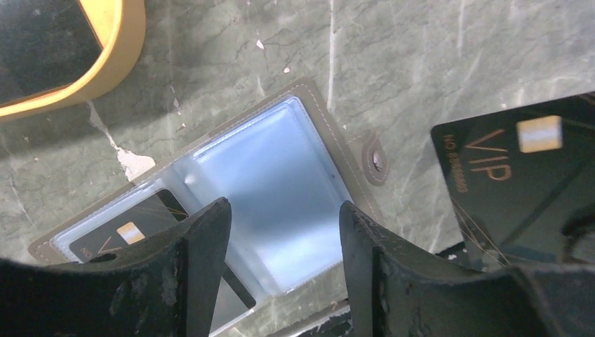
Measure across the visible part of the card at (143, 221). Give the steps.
Real span ≈ 5.2 cm
Opposite edges: (81, 258), (177, 201)
Span in the image = √((177 − 81)² + (258 − 201)²) = 112 px
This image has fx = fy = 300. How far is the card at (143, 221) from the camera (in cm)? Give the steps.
Depth = focal length × real span ÷ span in the image = 300 × 5.2 ÷ 112 = 13.9 cm
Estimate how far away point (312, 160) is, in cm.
15.8
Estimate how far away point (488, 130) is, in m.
0.09
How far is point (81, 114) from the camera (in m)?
0.14
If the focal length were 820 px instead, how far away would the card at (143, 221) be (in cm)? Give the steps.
Depth = focal length × real span ÷ span in the image = 820 × 5.2 ÷ 112 = 38.1 cm
